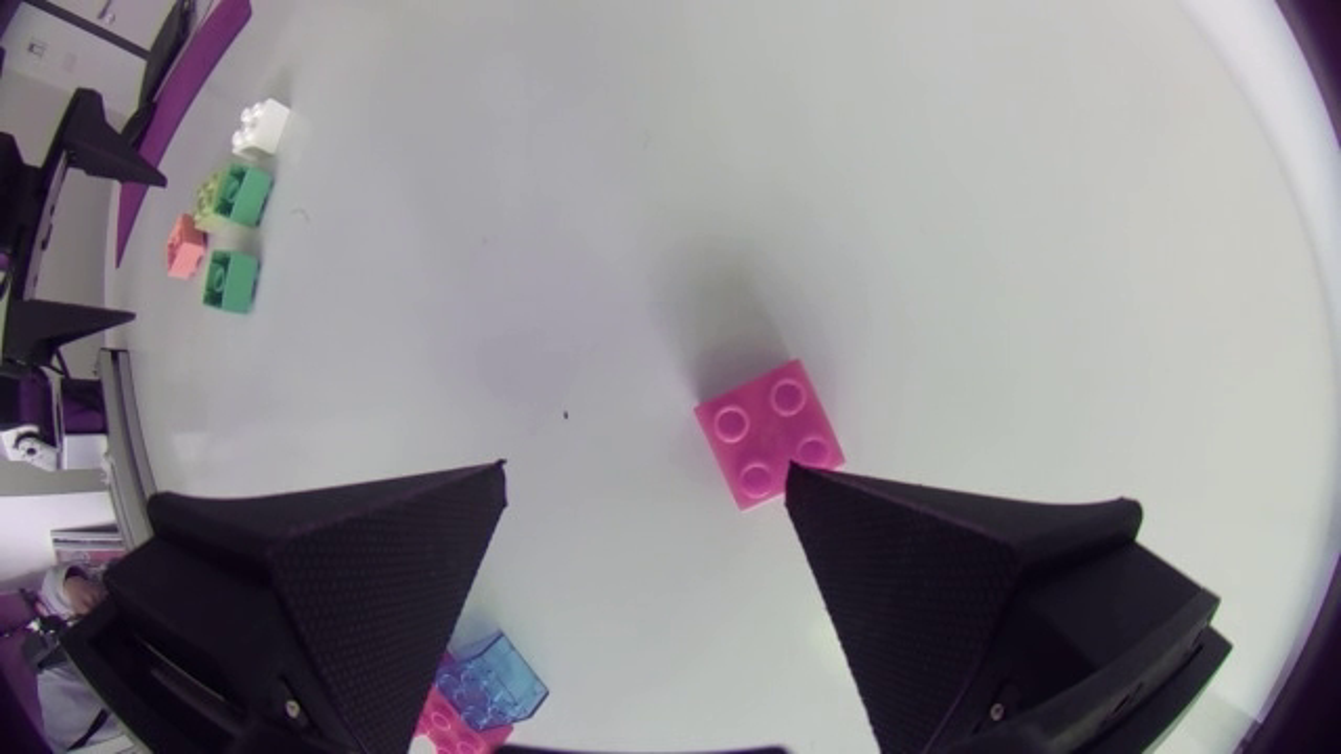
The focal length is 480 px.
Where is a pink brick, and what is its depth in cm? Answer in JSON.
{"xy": [765, 422], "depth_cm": 12.4}
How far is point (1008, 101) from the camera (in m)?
0.12
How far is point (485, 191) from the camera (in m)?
0.16
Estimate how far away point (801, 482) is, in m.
0.10
